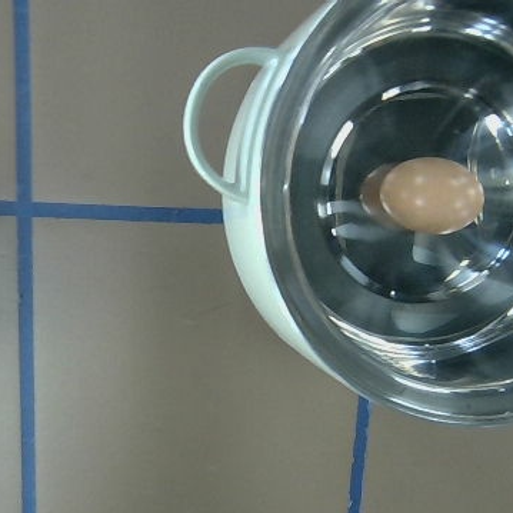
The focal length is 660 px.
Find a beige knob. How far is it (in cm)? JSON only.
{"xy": [429, 193], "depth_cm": 35.5}
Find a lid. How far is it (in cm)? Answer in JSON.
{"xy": [499, 320], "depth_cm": 39.6}
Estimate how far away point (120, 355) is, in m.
0.45
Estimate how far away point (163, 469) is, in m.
0.47
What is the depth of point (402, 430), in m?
0.48
